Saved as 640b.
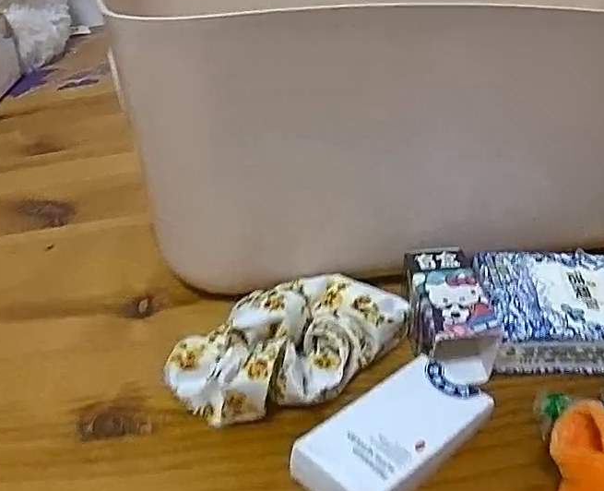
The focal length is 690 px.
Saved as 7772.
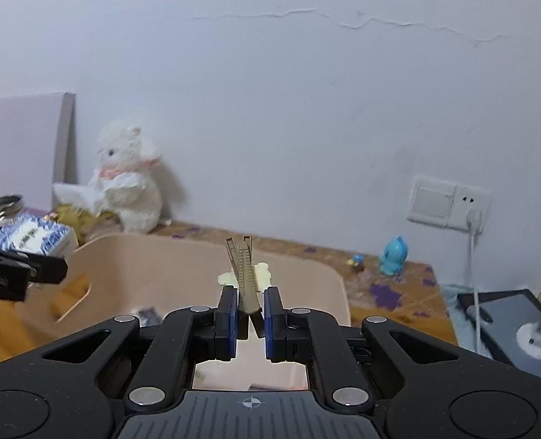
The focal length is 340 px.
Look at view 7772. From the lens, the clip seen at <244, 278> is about 0.139 m away.
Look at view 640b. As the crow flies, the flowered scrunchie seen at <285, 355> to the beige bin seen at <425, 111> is 0.095 m.
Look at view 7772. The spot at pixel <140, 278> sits 0.430 m from the camera.
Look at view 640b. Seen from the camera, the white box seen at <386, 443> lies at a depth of 0.194 m.
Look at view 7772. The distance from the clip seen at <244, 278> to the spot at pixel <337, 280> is 0.239 m.
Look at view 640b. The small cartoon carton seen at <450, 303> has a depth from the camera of 0.234 m.
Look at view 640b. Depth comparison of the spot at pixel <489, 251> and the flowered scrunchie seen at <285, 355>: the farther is the spot at pixel <489, 251>.
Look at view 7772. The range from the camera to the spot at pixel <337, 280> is 0.359 m.
